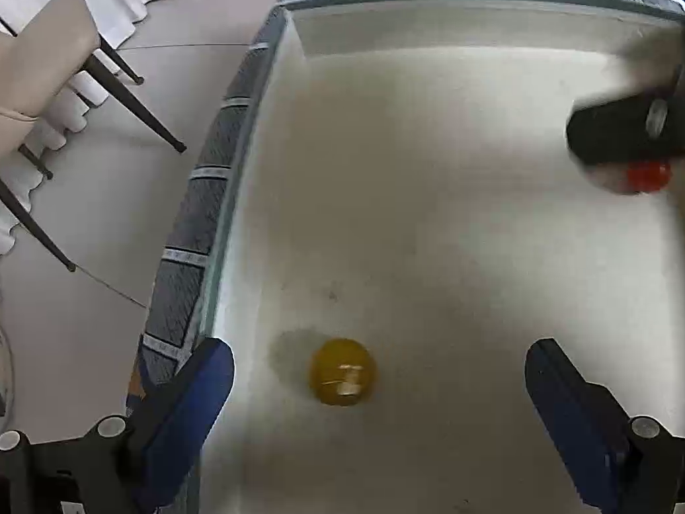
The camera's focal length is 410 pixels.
Query: Seen from the camera, in which direction would pushing the red fruit at pixel (646, 176) sideways first bring it nearer to the yellow-green fruit at pixel (342, 370): right or left?
Result: left
Query: If the red fruit at pixel (646, 176) and the yellow-green fruit at pixel (342, 370) traded places, would the red fruit at pixel (646, 176) then be on the left or right of the yellow-green fruit at pixel (342, 370) in the photo?
Result: left
